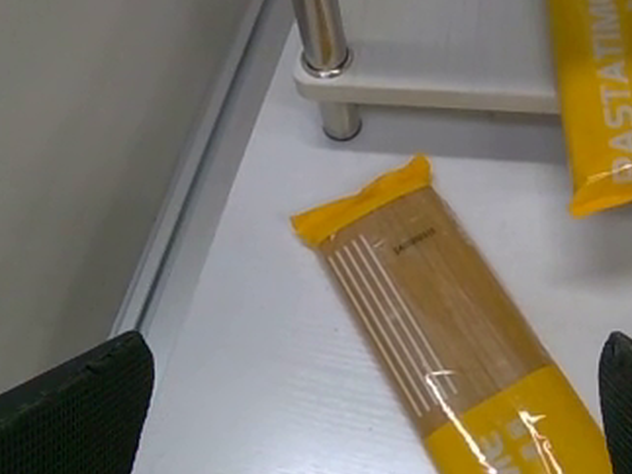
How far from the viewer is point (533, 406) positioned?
0.380 meters

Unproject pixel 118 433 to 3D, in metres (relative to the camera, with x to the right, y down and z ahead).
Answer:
(-0.034, 0.034, 0.136)

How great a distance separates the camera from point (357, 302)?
0.431 m

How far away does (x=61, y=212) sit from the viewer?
0.456 metres

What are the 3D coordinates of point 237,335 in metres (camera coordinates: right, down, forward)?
(-0.044, 0.057, 0.449)

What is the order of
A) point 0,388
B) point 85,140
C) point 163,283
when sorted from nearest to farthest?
point 0,388, point 85,140, point 163,283

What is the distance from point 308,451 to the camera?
1.351 ft

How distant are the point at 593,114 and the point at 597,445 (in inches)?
6.60

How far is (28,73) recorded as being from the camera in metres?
0.406

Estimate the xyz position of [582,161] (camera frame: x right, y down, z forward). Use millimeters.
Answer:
(133, -38, 372)

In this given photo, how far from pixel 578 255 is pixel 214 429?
9.08 inches

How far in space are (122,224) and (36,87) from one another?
12.4 cm

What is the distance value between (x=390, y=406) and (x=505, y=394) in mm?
65

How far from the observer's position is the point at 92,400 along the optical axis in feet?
0.410

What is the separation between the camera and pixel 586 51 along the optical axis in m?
0.399

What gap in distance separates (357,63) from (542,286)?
16.7cm

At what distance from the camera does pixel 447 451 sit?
1.254ft

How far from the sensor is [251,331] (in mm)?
449

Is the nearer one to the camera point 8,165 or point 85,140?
point 8,165

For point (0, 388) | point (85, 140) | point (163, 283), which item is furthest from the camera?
point (163, 283)

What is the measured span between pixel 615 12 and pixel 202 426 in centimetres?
31.8

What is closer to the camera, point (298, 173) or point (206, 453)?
point (206, 453)
